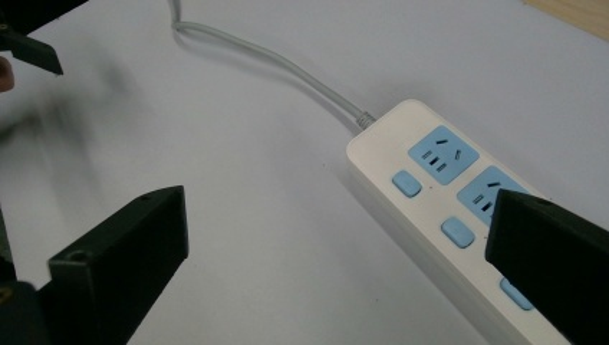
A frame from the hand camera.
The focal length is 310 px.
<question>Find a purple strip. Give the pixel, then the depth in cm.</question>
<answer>Can't see any purple strip.</answer>
<question>What's the depth of point (x=308, y=160) in this frame?</question>
<answer>25.7 cm.</answer>
<question>Depth estimate for the strip near (x=431, y=194), please.</question>
<answer>19.8 cm.</answer>
